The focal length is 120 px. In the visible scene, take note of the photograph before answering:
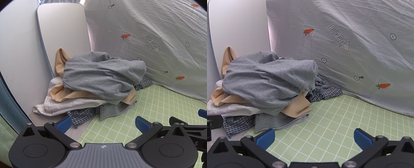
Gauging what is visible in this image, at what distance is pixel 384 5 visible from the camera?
0.369m

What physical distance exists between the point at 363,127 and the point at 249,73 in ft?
1.574

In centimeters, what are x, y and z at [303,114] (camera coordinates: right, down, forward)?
(-2.8, 12.2, 47.9)

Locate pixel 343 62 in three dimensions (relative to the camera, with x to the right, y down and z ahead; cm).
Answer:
(15.5, -10.7, 57.4)

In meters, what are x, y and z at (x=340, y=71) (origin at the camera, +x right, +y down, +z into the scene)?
(0.149, -0.065, 0.608)

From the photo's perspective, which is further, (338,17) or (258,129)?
(338,17)

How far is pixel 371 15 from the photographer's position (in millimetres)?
422

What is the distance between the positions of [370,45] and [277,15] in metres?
0.564

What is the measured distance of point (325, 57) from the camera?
616mm

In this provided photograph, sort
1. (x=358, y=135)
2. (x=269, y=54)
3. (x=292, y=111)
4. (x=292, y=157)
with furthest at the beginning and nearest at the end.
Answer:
(x=269, y=54), (x=292, y=111), (x=292, y=157), (x=358, y=135)

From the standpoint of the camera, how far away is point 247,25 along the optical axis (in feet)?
1.875

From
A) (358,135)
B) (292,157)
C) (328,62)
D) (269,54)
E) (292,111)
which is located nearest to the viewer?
(358,135)

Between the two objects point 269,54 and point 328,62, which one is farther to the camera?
point 328,62

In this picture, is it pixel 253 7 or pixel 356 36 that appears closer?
pixel 356 36

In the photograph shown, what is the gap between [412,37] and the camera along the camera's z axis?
0.358 metres

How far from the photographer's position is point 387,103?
0.541 metres

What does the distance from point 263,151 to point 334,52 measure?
56.7cm

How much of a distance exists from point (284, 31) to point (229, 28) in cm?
32.6

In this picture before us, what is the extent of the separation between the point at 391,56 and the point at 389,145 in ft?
1.650

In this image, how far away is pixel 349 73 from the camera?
23.13 inches

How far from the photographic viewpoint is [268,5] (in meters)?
0.644

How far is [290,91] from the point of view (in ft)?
1.341

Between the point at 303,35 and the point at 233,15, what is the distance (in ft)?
1.351
